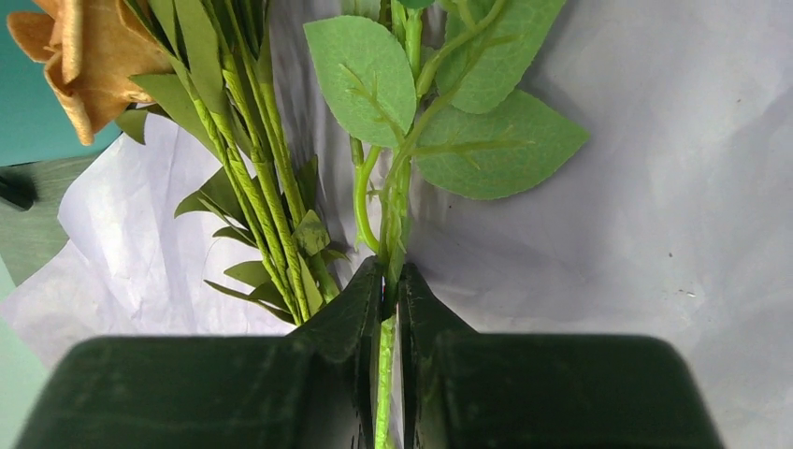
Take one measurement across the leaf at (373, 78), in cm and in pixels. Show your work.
Actual size ≈ 2.6 cm
Edge pixels: (322, 93), (410, 68)
Size in pixels = √((410 − 322)² + (93 − 68)²) = 91 px
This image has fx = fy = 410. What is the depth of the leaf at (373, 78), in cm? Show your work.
Depth = focal length × actual size / size in pixels = 410 × 2.6 / 91 = 11.7 cm
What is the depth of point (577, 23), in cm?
9.6
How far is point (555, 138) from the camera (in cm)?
10.3
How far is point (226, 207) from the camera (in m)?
0.146
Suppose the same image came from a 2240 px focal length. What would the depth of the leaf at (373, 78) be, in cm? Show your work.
Depth = focal length × actual size / size in pixels = 2240 × 2.6 / 91 = 64.0 cm
